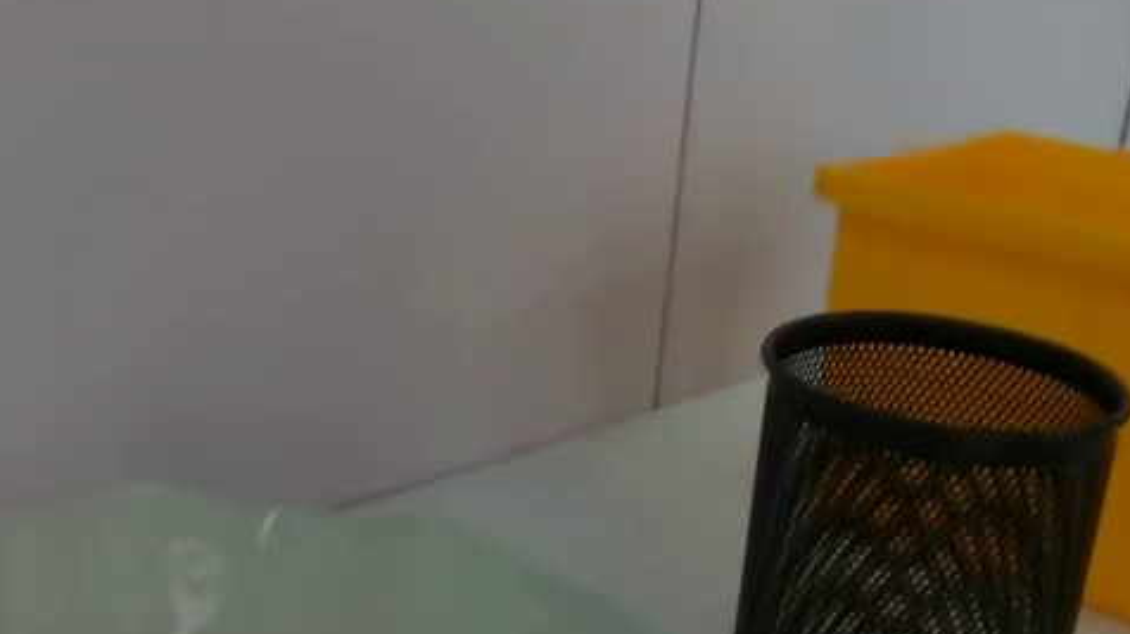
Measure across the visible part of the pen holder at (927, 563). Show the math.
True size ≈ 7.6 cm
Edge pixels: (746, 542), (1077, 616)
Apparent size = sqrt((1077 - 746)^2 + (616 - 542)^2) = 339 px
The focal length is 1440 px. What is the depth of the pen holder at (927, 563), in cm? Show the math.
Depth = focal length * true size / apparent size = 1440 * 7.6 / 339 = 32.3 cm
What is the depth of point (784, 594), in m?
0.33
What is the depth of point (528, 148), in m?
0.48
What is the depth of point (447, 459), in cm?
49.4
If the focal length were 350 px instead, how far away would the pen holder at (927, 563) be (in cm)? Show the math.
Depth = focal length * true size / apparent size = 350 * 7.6 / 339 = 7.8 cm
